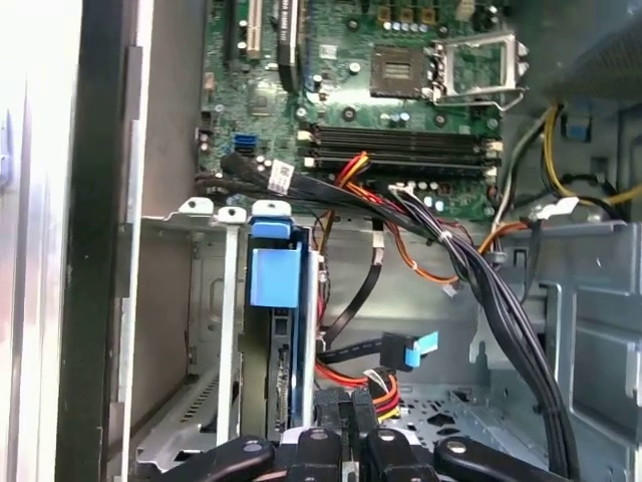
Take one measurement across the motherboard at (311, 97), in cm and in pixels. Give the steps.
Physical span ≈ 24.3 cm
Edge pixels: (202, 90), (502, 111)
Span in the image = √((502 − 202)² + (111 − 90)²) = 301 px
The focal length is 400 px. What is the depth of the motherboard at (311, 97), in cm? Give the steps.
Depth = focal length × physical span ÷ span in the image = 400 × 24.3 ÷ 301 = 32.3 cm
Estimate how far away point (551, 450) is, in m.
0.201
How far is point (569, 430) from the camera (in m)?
0.199
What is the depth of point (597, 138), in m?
0.335
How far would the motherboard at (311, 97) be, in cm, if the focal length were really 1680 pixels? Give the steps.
Depth = focal length × physical span ÷ span in the image = 1680 × 24.3 ÷ 301 = 135.6 cm
